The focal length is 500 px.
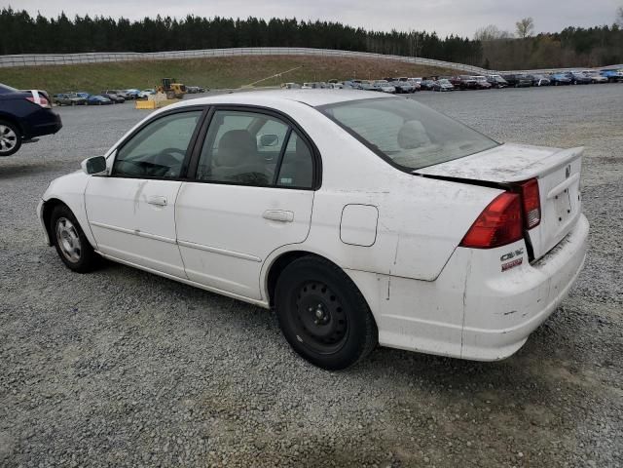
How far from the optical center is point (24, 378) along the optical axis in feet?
10.0

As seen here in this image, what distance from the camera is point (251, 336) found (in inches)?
137

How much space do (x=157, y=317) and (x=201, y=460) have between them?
5.45ft

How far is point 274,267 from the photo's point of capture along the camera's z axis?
307cm

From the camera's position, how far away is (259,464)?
7.60 feet

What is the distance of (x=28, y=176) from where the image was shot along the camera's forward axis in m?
10.0

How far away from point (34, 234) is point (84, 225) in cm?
221

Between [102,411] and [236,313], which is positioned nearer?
[102,411]

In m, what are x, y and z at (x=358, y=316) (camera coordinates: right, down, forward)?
(0.26, 0.45, 2.69)

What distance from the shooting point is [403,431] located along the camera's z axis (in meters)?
2.48

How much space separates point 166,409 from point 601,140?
1194 centimetres

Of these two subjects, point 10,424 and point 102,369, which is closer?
point 10,424

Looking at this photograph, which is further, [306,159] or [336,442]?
[306,159]

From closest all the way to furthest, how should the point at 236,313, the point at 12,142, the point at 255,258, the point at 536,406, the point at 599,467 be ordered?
1. the point at 599,467
2. the point at 536,406
3. the point at 255,258
4. the point at 236,313
5. the point at 12,142

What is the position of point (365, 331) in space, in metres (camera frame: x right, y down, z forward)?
(0.29, 0.53, 2.71)

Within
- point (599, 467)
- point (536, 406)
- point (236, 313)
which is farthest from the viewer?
point (236, 313)

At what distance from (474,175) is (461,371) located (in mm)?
1220

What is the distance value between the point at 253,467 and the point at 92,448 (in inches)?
33.0

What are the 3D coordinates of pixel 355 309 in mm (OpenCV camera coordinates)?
(240, 409, 2689)

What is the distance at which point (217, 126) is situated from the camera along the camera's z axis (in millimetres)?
3434

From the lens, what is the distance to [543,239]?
2.54 meters

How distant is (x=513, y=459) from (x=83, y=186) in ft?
12.6

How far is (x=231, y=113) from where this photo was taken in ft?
11.2
